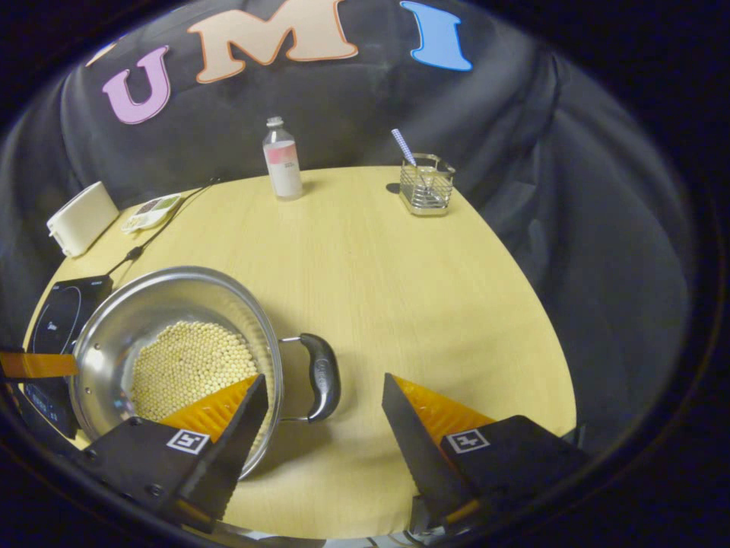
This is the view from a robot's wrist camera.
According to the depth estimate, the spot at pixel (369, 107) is 45.5 cm from the camera.
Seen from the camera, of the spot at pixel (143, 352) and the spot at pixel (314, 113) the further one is the spot at pixel (314, 113).
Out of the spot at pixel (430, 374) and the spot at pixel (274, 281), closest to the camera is the spot at pixel (430, 374).
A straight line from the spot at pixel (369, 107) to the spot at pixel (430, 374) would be 60.6 cm long.
